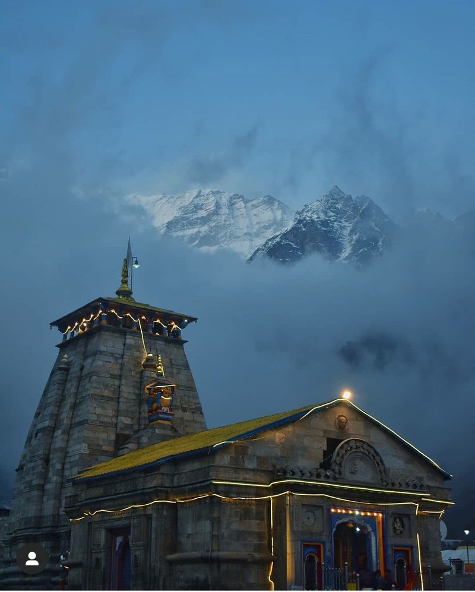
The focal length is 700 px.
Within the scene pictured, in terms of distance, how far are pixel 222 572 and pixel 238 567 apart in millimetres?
864

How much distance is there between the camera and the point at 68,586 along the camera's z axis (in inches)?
1629

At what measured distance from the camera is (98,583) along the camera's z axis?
38.2m

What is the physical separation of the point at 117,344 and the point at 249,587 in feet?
91.7

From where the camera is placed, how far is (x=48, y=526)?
49.2m

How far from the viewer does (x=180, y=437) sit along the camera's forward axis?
153 ft

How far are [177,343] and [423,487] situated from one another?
28.2m

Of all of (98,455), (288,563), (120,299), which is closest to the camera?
(288,563)

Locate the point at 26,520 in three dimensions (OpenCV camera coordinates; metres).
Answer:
(-15.28, 16.27, 50.84)

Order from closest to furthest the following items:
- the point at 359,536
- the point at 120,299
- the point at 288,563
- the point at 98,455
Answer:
the point at 288,563 → the point at 359,536 → the point at 98,455 → the point at 120,299

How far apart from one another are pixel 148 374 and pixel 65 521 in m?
12.2

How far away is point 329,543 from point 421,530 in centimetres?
927

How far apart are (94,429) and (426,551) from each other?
24.2 meters

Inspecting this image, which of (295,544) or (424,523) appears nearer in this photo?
(295,544)

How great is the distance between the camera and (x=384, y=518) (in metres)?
35.6

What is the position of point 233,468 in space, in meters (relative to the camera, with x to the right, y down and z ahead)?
(-0.18, 8.06, 32.84)

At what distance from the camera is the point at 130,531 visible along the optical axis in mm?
36188

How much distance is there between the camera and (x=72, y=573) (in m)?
40.7

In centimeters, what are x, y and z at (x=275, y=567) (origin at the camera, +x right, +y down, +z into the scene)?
(174, 1256, 3247)

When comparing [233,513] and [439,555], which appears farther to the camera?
[439,555]

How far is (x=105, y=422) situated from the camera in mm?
51594

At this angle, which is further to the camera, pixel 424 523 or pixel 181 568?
pixel 424 523

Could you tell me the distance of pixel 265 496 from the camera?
3353cm
